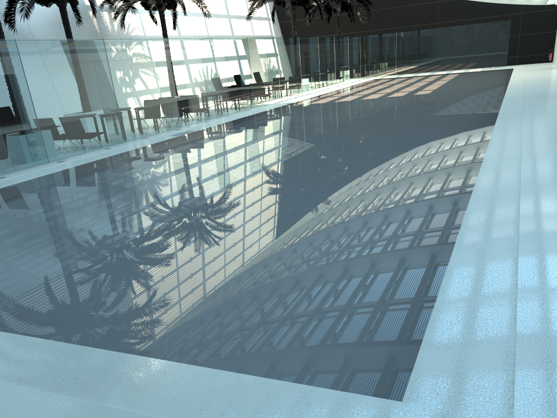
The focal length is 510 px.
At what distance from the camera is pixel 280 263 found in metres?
4.88

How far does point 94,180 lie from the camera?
999cm

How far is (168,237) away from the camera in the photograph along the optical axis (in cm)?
602

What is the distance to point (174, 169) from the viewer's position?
10.4 m

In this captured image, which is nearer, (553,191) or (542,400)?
(542,400)

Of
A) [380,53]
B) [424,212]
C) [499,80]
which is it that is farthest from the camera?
[380,53]

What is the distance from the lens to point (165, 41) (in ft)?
55.1

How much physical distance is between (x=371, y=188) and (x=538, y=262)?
11.0 ft

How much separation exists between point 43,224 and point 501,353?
247 inches

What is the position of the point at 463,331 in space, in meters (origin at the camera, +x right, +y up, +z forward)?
(1.25, -0.82, 3.34)

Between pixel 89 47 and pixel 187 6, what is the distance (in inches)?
708

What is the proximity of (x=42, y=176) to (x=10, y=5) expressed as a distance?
925 cm

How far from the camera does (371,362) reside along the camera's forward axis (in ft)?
10.1

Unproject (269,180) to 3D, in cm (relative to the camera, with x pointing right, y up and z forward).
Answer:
(-15, 46, 860)

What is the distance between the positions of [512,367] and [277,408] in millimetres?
1405

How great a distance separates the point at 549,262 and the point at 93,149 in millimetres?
12120

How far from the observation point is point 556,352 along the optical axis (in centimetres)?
295

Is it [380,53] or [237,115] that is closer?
[237,115]

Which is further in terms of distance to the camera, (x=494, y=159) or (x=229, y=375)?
(x=494, y=159)

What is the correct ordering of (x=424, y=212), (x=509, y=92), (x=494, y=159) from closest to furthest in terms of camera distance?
(x=424, y=212)
(x=494, y=159)
(x=509, y=92)

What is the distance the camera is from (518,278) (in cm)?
400

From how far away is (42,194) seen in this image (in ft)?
30.2

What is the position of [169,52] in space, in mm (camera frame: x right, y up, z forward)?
(-3409, 4795, 16979)
